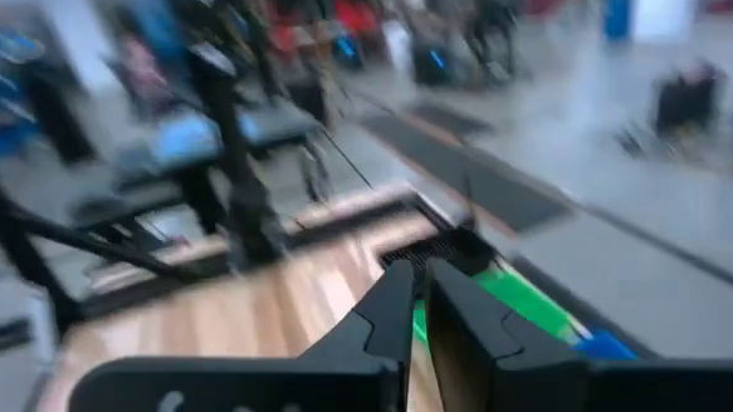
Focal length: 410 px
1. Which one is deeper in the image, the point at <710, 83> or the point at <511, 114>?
The point at <511, 114>
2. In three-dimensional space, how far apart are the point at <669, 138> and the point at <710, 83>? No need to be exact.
0.6 m
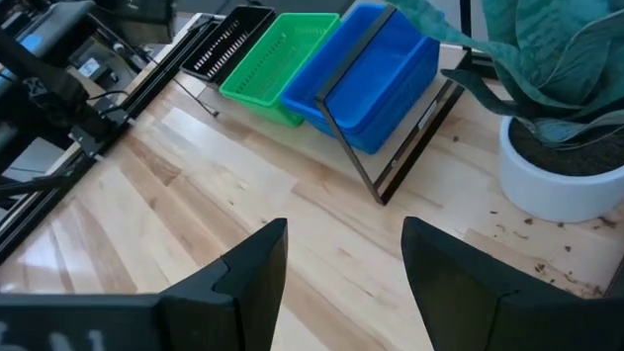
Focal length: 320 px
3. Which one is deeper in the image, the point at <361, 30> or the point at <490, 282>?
The point at <361, 30>
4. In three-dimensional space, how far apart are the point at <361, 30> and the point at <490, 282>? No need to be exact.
0.4 m
